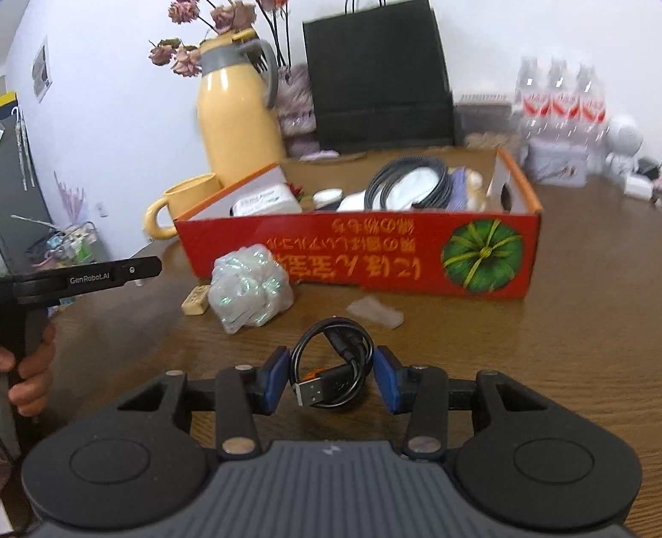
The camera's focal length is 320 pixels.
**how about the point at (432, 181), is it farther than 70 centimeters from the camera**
no

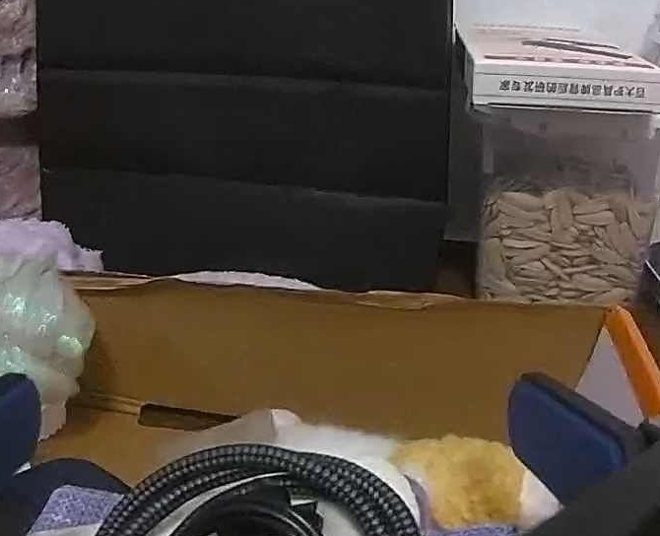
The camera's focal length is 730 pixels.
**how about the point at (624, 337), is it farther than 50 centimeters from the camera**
no

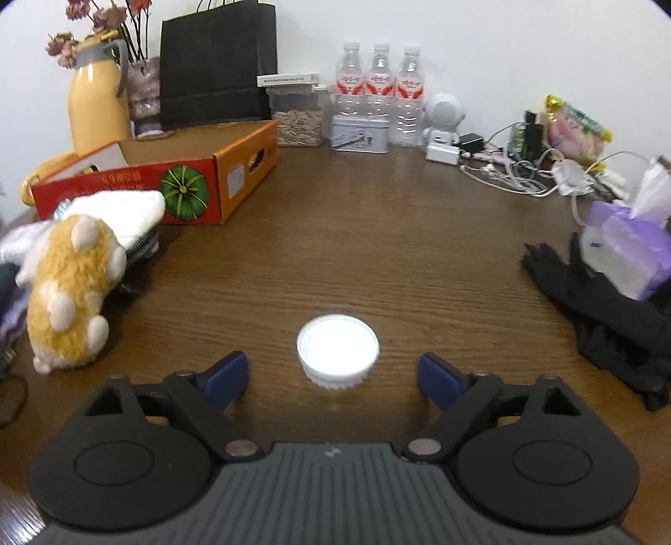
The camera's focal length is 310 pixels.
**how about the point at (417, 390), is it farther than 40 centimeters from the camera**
no

